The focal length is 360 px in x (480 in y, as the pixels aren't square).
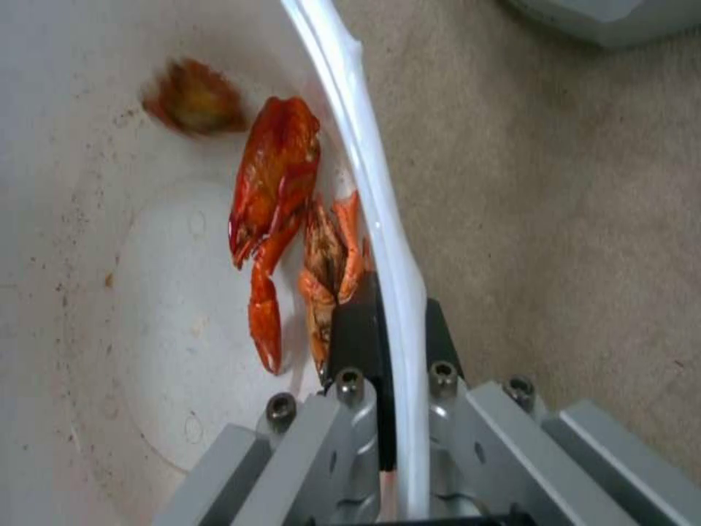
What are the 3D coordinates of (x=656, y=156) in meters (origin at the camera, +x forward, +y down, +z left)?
(0.546, -0.126, -0.473)

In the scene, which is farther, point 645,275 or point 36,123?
point 645,275

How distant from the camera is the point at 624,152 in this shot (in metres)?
0.56

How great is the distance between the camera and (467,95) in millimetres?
664

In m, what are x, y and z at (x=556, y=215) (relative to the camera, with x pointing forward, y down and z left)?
(0.609, -0.064, -0.354)

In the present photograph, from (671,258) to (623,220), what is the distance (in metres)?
0.08

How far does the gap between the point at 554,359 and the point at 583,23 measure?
402 millimetres

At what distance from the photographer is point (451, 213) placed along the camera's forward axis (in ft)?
2.25

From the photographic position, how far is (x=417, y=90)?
706 millimetres

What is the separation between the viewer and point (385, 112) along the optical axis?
73.3 cm

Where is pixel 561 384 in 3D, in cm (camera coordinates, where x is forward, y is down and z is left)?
(62.0, 15.6, -36.9)

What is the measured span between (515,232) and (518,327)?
129 millimetres

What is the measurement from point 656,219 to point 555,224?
138 millimetres

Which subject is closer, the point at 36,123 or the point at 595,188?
the point at 36,123

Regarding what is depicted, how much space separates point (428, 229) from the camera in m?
0.71

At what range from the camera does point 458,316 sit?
69.2cm

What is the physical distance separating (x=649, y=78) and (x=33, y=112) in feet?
2.41

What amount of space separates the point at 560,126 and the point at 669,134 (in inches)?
5.76

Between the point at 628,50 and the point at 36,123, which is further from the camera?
the point at 628,50

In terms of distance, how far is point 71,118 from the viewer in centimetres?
17.6

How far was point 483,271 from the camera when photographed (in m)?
0.67
